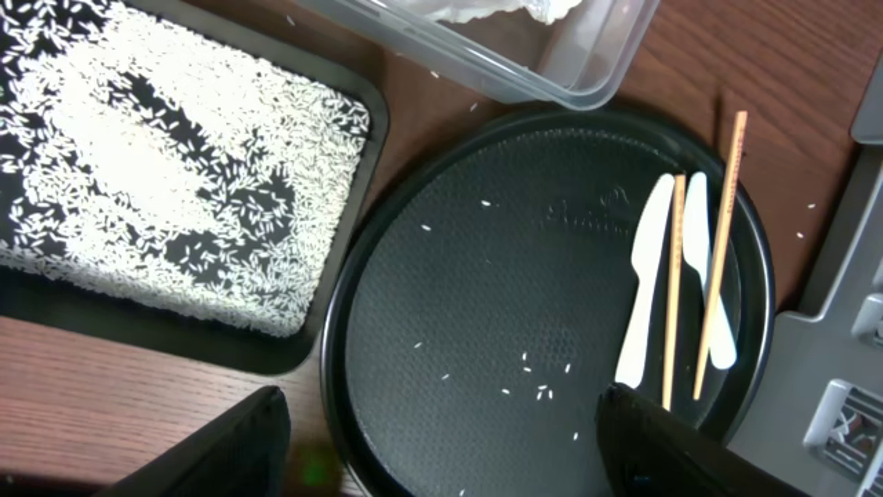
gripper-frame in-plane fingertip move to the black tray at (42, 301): 23.3 centimeters left, 6.8 centimeters down
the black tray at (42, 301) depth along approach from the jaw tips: 14.5 centimeters
